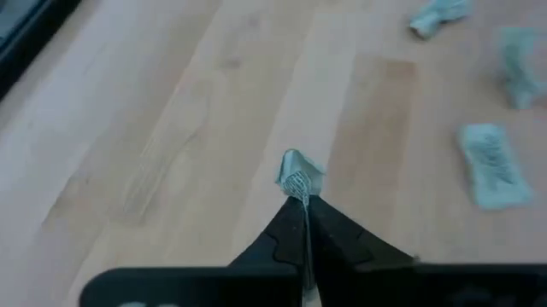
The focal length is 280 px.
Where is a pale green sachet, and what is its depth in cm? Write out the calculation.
Position in the image: (502, 190)
Opposite edges: (484, 123), (506, 207)
Span in pixels = √((506 − 484)² + (207 − 123)²) = 87 px
Physical span ≈ 5.5 cm
Distance = focal length × physical span ÷ span in pixels = 280 × 5.5 ÷ 87 = 17.7 cm
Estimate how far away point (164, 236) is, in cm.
18.2
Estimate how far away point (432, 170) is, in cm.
17.9
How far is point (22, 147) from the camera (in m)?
0.224
